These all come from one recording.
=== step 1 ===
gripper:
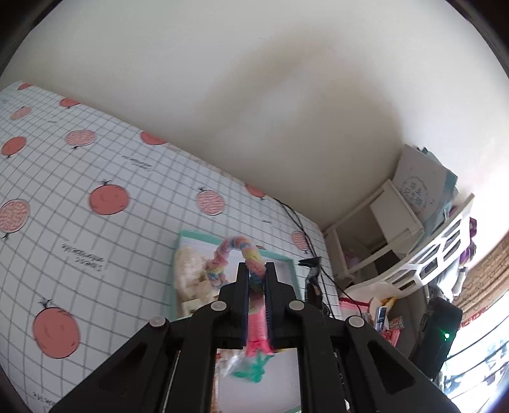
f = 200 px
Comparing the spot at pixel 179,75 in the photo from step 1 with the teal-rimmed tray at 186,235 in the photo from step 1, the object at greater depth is the spot at pixel 179,75 in the photo from step 1.
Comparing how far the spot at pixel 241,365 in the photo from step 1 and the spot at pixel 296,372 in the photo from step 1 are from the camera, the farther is the spot at pixel 296,372 in the photo from step 1.
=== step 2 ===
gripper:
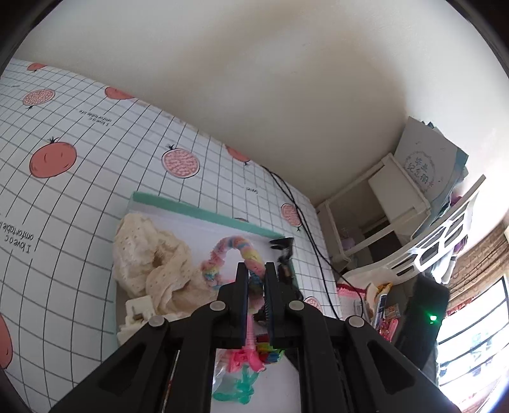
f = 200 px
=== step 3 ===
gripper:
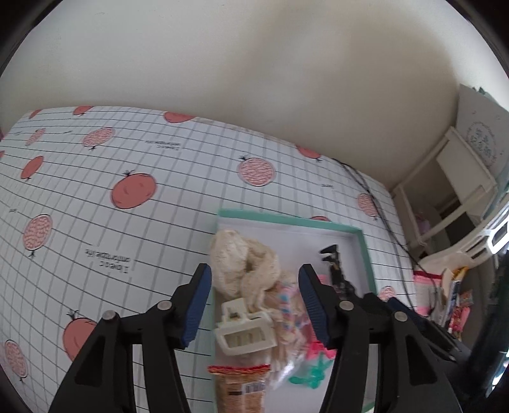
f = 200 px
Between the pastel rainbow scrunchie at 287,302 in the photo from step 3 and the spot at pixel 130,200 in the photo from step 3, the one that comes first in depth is the pastel rainbow scrunchie at 287,302 in the photo from step 3.
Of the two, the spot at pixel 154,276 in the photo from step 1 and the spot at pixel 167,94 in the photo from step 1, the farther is the spot at pixel 167,94 in the photo from step 1.
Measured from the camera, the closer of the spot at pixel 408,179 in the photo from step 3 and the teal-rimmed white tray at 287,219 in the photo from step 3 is the teal-rimmed white tray at 287,219 in the photo from step 3.
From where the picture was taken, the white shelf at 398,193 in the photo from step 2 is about 40.9 cm away.
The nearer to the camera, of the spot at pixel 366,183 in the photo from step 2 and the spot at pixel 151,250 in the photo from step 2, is the spot at pixel 151,250 in the photo from step 2.
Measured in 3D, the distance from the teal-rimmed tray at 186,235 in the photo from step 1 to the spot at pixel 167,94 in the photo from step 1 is 33.8 cm.
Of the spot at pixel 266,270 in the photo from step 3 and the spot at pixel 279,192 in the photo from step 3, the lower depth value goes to the spot at pixel 266,270 in the photo from step 3.
